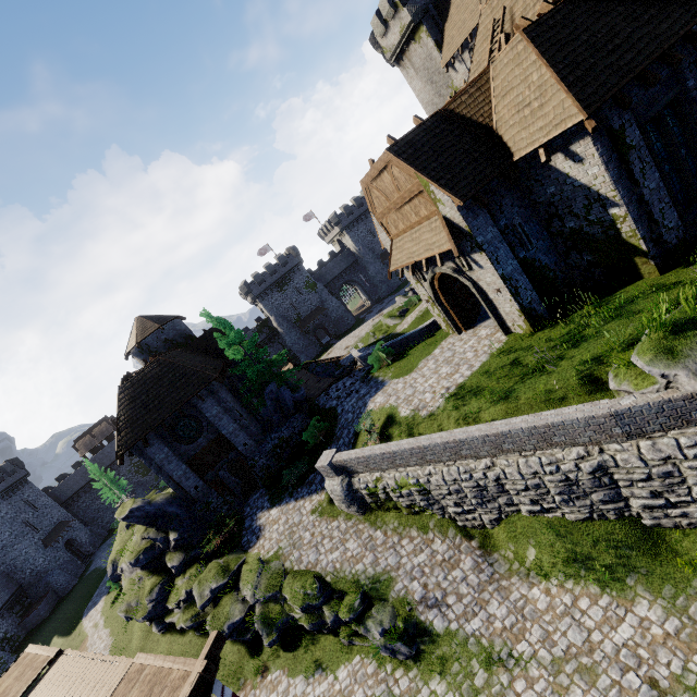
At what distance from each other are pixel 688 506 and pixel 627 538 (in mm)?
1792

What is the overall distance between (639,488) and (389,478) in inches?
324

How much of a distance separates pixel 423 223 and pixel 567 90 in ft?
19.6

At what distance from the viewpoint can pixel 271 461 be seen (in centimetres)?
2266

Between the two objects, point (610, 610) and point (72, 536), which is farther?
point (72, 536)

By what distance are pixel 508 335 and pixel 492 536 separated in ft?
25.9

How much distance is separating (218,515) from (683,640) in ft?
65.3

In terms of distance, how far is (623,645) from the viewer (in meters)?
8.70

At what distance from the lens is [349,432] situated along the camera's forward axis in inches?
762

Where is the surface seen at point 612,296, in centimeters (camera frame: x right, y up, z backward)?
(948, 186, -1252)

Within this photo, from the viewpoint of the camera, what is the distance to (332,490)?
16.5 meters

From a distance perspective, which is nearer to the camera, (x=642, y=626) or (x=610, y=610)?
(x=642, y=626)

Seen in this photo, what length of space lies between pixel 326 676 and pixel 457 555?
6519 mm

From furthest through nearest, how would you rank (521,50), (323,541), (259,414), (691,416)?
(259,414) → (323,541) → (521,50) → (691,416)

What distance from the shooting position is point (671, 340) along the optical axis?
27.5 ft

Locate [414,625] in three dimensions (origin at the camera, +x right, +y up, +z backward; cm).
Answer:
(224, -941, -1184)

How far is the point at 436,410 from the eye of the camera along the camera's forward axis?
14.4 m

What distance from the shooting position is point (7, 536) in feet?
135

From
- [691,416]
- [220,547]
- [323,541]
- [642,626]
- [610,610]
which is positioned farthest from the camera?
[220,547]

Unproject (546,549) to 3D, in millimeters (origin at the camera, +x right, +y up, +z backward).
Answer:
(6270, -6374, -11055)

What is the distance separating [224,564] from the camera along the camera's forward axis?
18234 mm

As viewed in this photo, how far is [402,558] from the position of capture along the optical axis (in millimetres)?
13758

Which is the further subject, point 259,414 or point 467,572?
point 259,414
